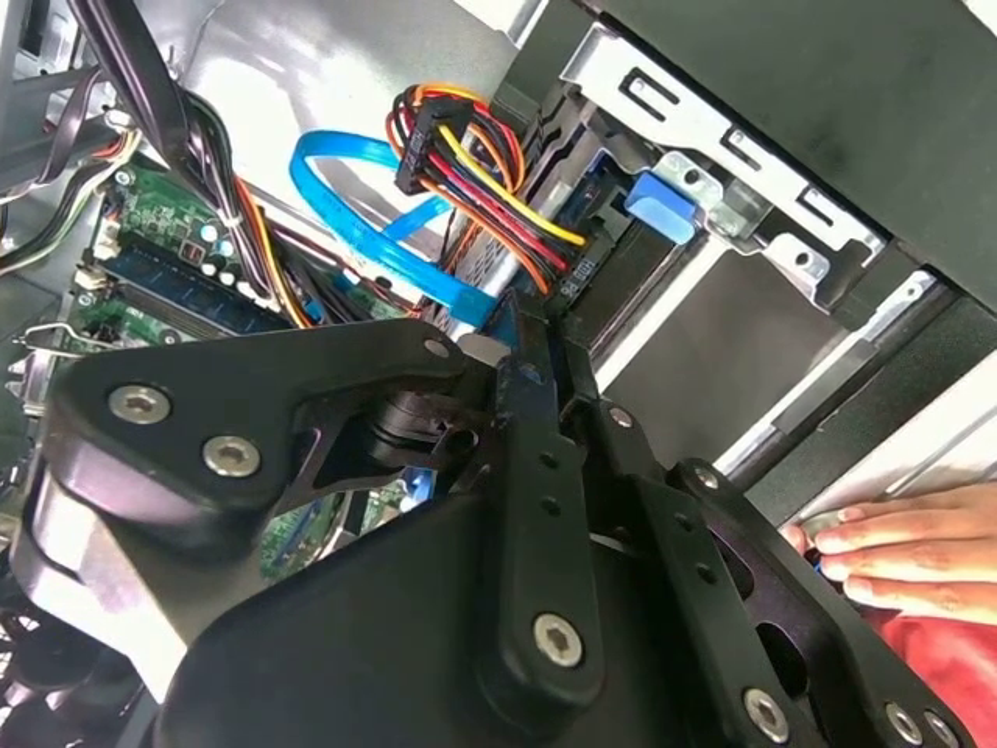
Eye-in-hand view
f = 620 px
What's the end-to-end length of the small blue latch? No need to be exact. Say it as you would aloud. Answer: Two centimetres.
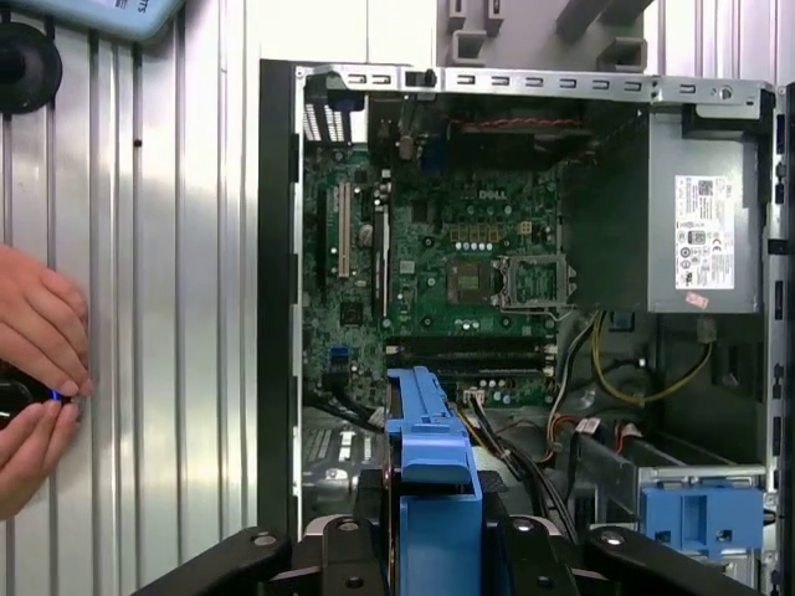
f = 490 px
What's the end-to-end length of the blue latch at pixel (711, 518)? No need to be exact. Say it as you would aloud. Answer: Eight centimetres.
